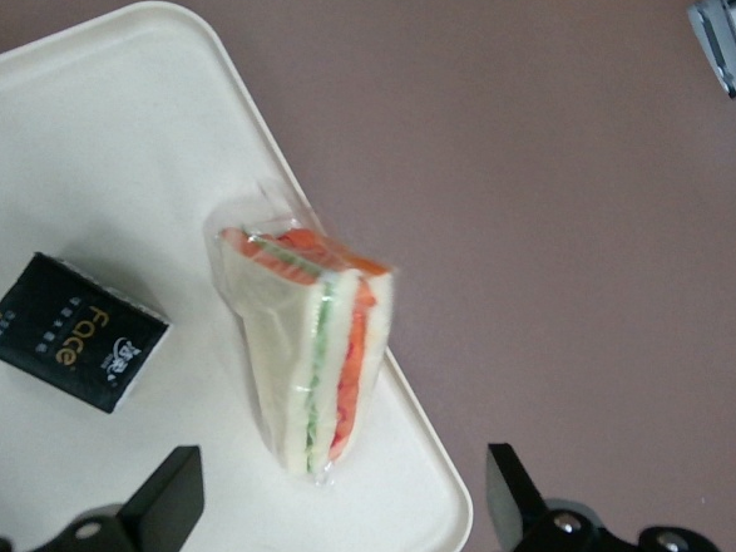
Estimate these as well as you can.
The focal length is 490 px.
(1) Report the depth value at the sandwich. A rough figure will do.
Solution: 22 cm or so.
